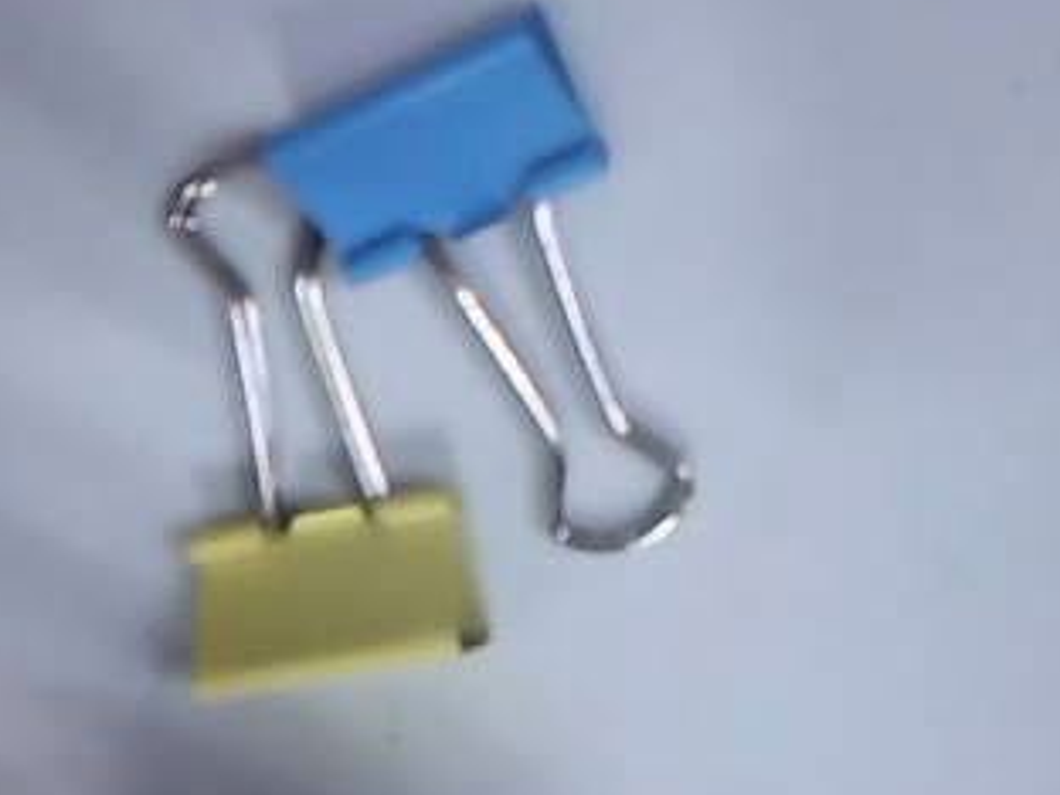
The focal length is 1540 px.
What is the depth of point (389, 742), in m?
0.151
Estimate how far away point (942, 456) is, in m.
0.140
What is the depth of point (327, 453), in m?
0.145
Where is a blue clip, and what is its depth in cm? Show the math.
Location: (477, 127)
Opposite edges: (306, 216), (572, 87)
Span in the image = √((572 − 306)² + (216 − 87)²) = 296 px
Real span ≈ 2.6 cm
Distance = focal length × real span / span in the image = 1540 × 2.6 / 296 = 13.5 cm
